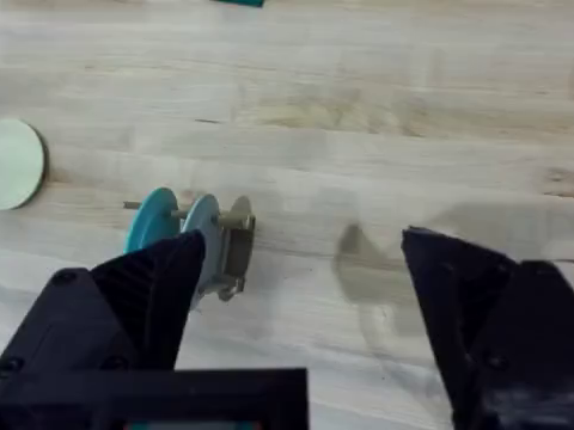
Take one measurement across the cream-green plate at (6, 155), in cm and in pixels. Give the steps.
Physical size ~ 11.6 cm
Opposite edges: (7, 118), (7, 208)
Apparent size = 208 - 118 = 90 px
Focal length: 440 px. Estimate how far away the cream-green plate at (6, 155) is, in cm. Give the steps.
Distance = focal length * physical size / apparent size = 440 * 11.6 / 90 = 56.7 cm
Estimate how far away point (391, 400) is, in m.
0.428
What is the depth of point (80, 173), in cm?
53.1
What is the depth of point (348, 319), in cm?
44.3
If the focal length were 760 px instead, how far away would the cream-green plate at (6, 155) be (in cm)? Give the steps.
Distance = focal length * physical size / apparent size = 760 * 11.6 / 90 = 98.0 cm
